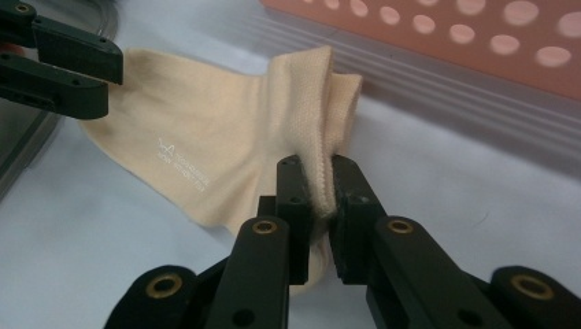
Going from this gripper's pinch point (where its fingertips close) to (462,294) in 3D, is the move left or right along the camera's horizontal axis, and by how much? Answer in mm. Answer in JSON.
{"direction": "right", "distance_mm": 21}

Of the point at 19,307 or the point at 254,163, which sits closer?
the point at 254,163

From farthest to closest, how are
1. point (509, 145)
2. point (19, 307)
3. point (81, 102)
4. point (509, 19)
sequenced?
point (19, 307), point (81, 102), point (509, 145), point (509, 19)

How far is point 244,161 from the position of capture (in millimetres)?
140

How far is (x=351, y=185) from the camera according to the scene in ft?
0.271

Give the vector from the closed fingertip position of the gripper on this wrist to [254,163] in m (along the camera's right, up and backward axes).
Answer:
(-0.025, 0.007, -0.022)

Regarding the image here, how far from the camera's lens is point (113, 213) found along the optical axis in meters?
0.173

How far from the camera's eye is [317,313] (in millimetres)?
122

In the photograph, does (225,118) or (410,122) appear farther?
(225,118)

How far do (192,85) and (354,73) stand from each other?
9.4 centimetres

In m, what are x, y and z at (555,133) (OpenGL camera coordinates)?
(0.103, 0.012, -0.115)

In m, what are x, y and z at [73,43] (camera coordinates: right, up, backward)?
(-0.113, 0.063, -0.154)

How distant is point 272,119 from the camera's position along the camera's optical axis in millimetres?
126

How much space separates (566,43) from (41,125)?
0.292m

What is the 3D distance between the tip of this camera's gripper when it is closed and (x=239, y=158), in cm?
4.6

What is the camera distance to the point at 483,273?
0.356ft

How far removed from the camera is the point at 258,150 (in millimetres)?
137

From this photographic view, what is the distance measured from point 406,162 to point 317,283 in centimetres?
6.4

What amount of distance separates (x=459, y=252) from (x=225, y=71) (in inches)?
5.81

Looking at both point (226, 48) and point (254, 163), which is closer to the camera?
point (254, 163)

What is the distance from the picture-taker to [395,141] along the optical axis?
0.439 feet

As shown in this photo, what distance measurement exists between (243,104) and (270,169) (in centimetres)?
5.2

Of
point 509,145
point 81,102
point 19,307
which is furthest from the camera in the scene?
point 19,307

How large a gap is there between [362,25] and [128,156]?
0.150m

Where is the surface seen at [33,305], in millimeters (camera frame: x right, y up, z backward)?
(-148, -81, -171)

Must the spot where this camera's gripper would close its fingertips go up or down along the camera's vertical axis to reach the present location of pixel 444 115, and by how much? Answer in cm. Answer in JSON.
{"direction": "up", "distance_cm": 2.8}

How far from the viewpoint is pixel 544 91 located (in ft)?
0.393
